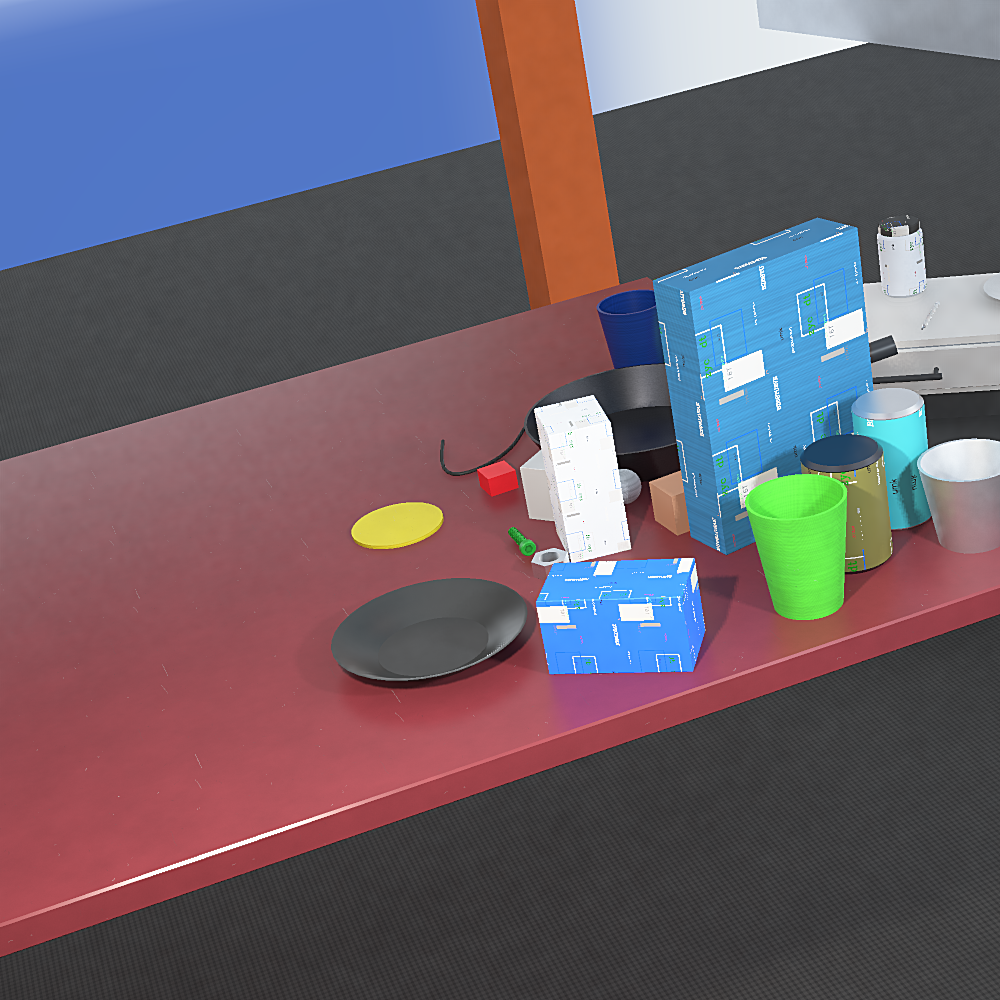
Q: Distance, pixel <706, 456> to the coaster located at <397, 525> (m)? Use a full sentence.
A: The direct distance between pixel <706, 456> and the coaster located at <397, 525> works out to 0.4 metres.
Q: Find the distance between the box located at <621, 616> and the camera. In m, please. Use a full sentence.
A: The picture puts the box located at <621, 616> at a depth of 1.6 metres.
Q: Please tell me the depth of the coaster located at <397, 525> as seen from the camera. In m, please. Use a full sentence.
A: The distance between the lens and the coaster located at <397, 525> is 2.0 metres.
